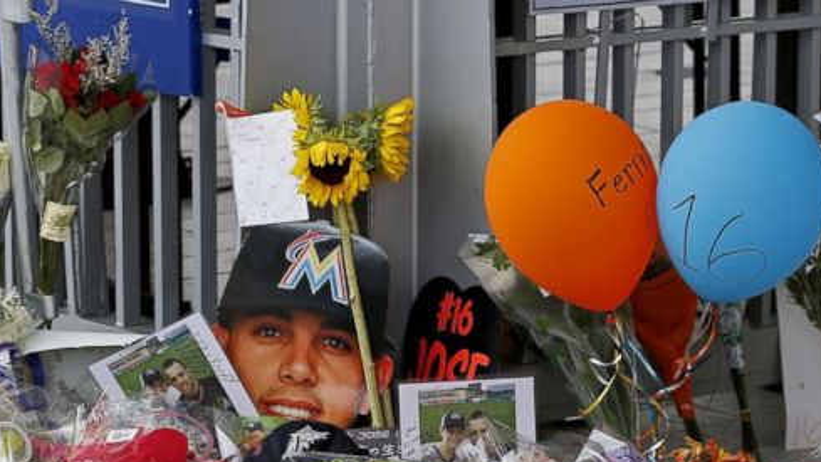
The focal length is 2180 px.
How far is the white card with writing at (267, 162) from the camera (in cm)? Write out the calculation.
Opposite edges: (260, 112), (274, 223)
Physical size ≈ 27.4 cm
Size in pixels = √((274 - 260)² + (223 - 112)²) = 112 px
Distance from the camera = focal length × physical size / size in pixels = 2180 × 27.4 / 112 = 533.3 cm
